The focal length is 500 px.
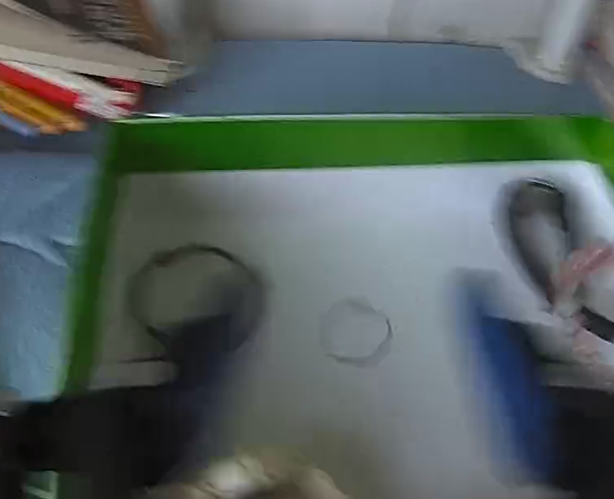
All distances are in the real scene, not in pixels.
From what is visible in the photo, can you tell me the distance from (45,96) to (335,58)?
9.35 inches

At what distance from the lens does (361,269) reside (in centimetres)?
25.8

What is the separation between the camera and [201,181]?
0.244m

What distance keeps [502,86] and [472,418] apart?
11.40 inches

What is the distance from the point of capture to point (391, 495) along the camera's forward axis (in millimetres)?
193

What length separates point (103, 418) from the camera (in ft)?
0.239

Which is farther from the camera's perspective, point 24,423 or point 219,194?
point 219,194

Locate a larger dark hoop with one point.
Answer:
(196, 299)

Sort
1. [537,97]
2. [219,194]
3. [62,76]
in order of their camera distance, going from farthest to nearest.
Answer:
[537,97] → [62,76] → [219,194]

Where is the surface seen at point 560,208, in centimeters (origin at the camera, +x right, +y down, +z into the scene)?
(14.8, -2.0, 26.6)

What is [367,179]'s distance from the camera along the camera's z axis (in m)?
0.256

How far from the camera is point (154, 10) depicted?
328 mm

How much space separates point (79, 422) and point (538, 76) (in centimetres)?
44.3

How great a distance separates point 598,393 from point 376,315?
0.174 metres

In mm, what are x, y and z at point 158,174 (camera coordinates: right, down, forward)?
(-74, -35, 239)

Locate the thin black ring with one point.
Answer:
(356, 327)

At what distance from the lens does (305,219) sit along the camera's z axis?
0.258 m

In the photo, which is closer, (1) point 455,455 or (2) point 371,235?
(1) point 455,455

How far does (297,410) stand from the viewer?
0.216 metres
